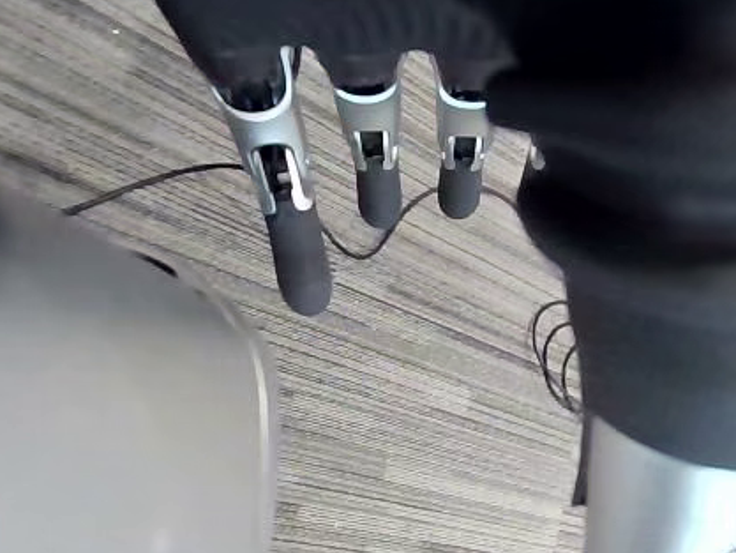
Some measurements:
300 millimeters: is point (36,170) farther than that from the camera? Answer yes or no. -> Yes.
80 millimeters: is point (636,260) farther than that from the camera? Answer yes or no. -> No.
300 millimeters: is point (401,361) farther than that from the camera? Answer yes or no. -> Yes.
